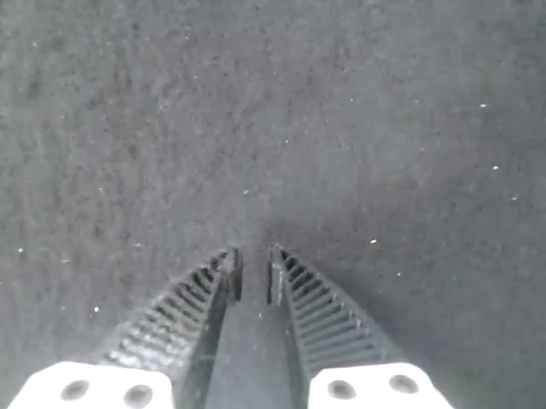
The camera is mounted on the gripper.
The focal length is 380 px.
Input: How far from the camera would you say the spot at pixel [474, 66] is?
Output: About 5.3 inches.
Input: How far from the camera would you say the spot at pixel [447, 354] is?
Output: About 4.9 inches.
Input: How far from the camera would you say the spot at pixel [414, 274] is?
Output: About 4.9 inches.
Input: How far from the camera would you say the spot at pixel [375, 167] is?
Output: About 5.1 inches.
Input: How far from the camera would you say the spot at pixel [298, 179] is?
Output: About 5.2 inches.
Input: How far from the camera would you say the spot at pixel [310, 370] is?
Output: About 3.2 inches.
